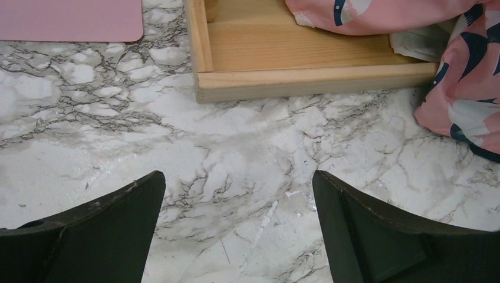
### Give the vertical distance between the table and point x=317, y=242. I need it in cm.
0.0

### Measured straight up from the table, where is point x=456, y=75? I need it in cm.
6.9

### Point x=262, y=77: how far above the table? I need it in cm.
5.3

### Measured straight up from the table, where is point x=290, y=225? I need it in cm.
0.0

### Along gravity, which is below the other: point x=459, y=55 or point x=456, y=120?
point x=456, y=120

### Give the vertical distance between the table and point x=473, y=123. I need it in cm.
4.6

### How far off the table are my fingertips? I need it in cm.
14.3

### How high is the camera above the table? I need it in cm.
29.0

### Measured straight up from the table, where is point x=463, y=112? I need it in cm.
4.9

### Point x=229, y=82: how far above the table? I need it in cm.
5.3

